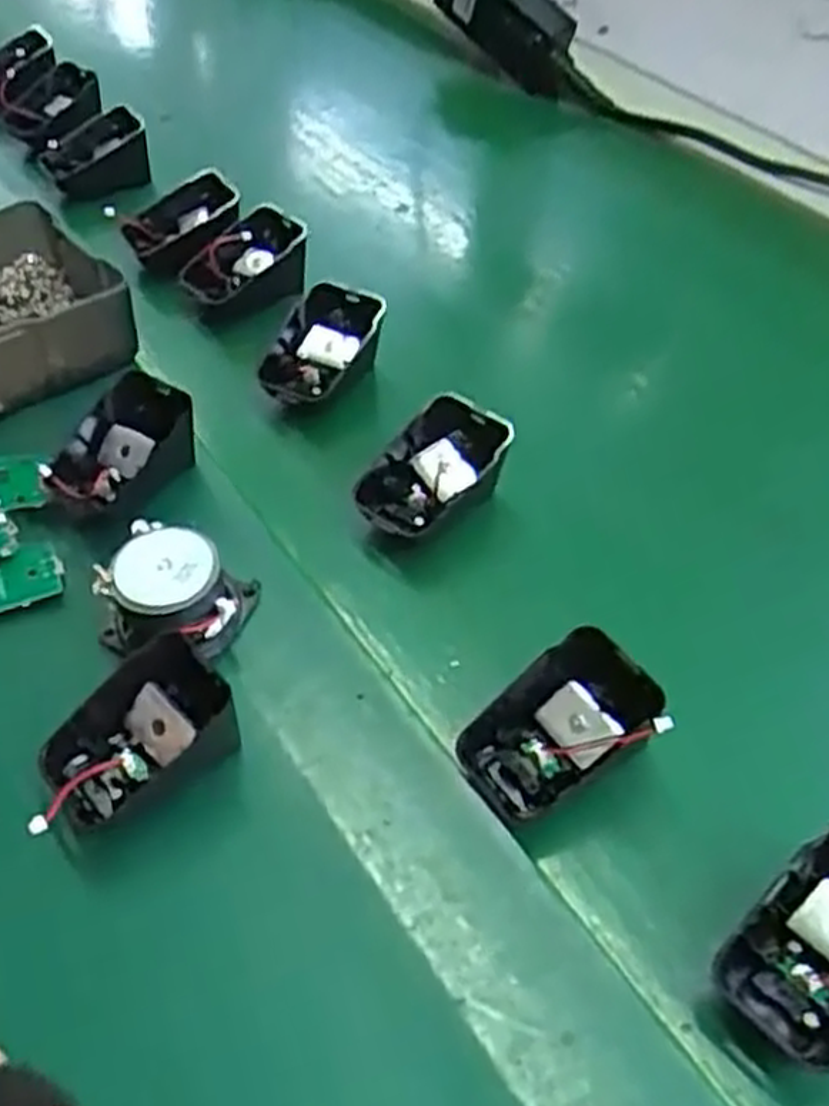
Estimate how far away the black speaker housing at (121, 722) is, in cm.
37.5
